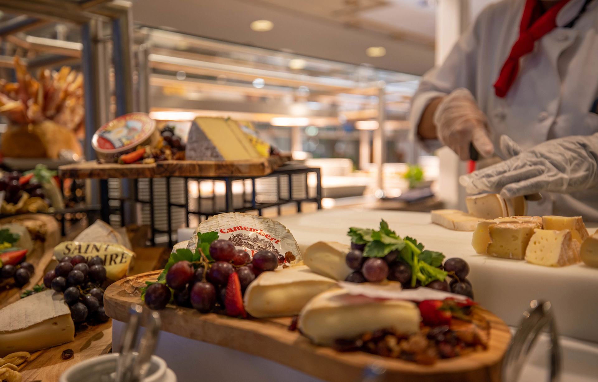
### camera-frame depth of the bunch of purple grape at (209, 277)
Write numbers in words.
Twenty-eight inches

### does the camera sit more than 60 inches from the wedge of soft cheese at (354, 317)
No

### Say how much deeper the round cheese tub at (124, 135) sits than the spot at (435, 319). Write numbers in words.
Twenty-five inches

